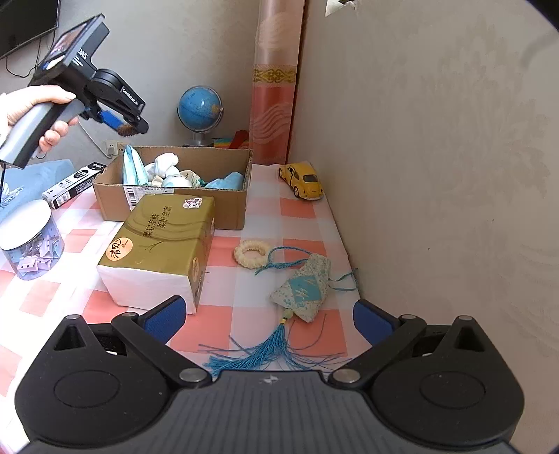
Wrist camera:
Can you see whether the blue tasselled sachet seen at <304, 287> or the checked tablecloth seen at <296, 209> is farther from the camera?

checked tablecloth

how much farther is pixel <345, 134> compared to pixel <377, 263>
I need it in centimetres. Round it. Just the number.

11

Estimate how far from the lens pixel <179, 91> is. I need it in centimetres. Round it. Just the number.

109

Estimate the distance from the camera to pixel <354, 377>. I need it in centimetres. Round it. Just the number.

5

how far away is pixel <238, 94> from the camera in this shot
I need it in centimetres. Round it. Just the number.

114

Work out how far the blue tasselled sachet seen at <304, 287> is from the checked tablecloth seen at <296, 209>. I need it in centimetres. Round it. Just the number.

19

Which has more distance from the camera: pixel <176, 160> or pixel <81, 269>?

pixel <176, 160>

